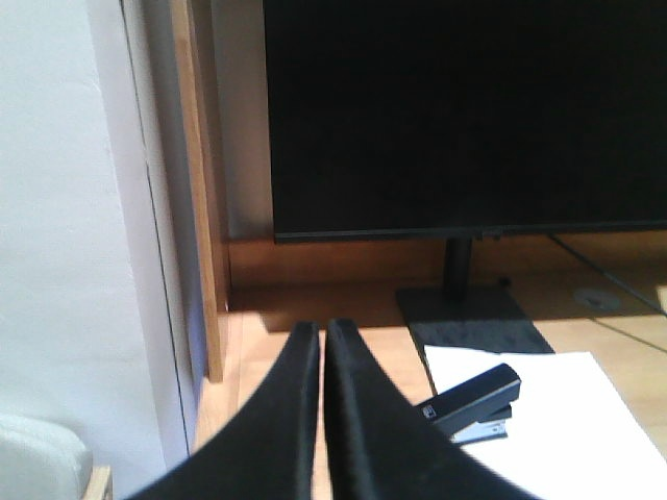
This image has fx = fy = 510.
Operator: Tell me the distance between the camera and the spot at column 223, row 34.
[1] 67.2 cm
[2] 16.6 cm
[3] 135.0 cm
[4] 33.4 cm
Robot: [1]
Operator: Which sits further from the lens, the spot at column 334, row 445 or the spot at column 76, row 81?
[1] the spot at column 334, row 445
[2] the spot at column 76, row 81
Robot: [2]
Operator: Compute the depth difference, the spot at column 104, row 204 minus the spot at column 296, row 340.
[1] 21.0 cm
[2] 40.8 cm
Robot: [2]
Operator: Under 8.7 cm from the camera, the spot at column 441, row 468?
[1] Yes
[2] No
Robot: [1]
Operator: How far back from the lens is the spot at column 563, row 382?
[1] 121.4 cm
[2] 28.5 cm
[3] 13.8 cm
[4] 58.8 cm
Robot: [4]
Operator: Tell me the distance between the spot at column 223, row 34 and the spot at column 563, row 382.
[1] 59.2 cm
[2] 125.5 cm
[3] 27.9 cm
Robot: [1]
Operator: For the log: distance between the spot at column 104, row 204 and the spot at column 334, row 445?
[1] 47.6 cm
[2] 120.3 cm
[3] 30.0 cm
[4] 75.7 cm
Robot: [1]
